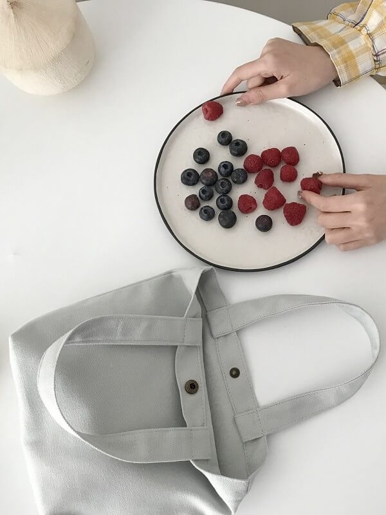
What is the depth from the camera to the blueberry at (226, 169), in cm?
71.8
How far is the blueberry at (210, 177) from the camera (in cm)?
71.2
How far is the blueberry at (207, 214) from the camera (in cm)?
70.4
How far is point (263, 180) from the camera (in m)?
0.713
